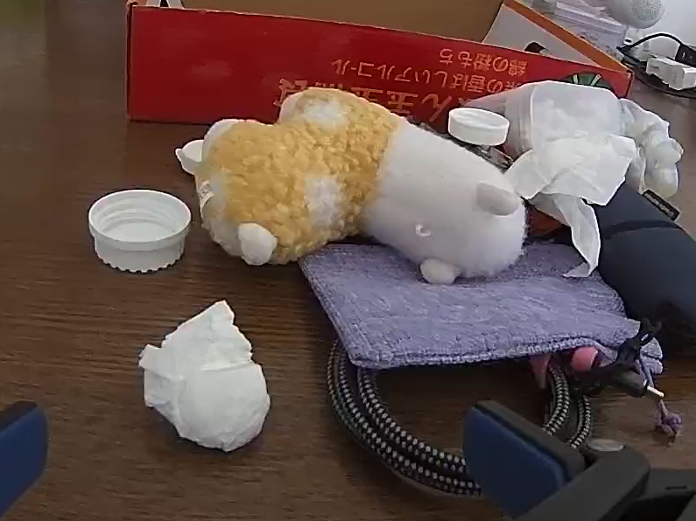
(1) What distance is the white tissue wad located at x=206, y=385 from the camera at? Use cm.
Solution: ~18.3 centimeters.
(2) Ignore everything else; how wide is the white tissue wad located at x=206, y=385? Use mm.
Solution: ~31 millimeters.
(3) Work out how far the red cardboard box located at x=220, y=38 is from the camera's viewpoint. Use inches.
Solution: ~14.0 inches.
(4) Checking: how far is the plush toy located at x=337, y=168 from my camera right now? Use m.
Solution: ~0.255 meters.
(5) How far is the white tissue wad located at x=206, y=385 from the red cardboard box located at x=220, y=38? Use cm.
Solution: ~23.2 centimeters.
